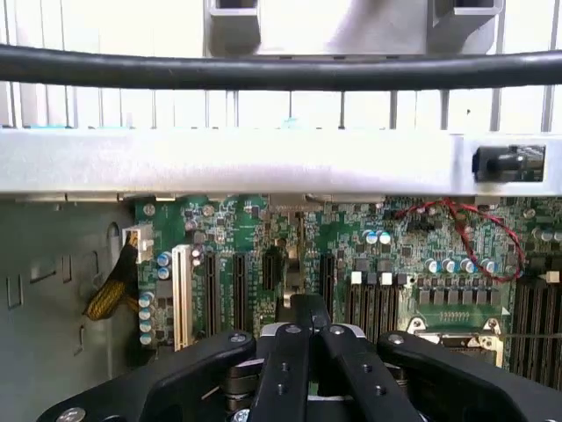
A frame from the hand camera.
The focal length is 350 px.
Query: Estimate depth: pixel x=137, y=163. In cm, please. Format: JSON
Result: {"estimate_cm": 9.0}
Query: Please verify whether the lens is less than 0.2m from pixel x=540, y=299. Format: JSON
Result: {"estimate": false}
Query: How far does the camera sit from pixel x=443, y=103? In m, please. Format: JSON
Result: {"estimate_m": 0.258}
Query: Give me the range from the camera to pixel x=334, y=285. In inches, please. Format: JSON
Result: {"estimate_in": 9.5}
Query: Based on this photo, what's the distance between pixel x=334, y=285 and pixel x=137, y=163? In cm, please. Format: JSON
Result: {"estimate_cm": 18.1}
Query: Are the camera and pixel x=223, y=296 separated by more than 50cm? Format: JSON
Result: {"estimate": false}
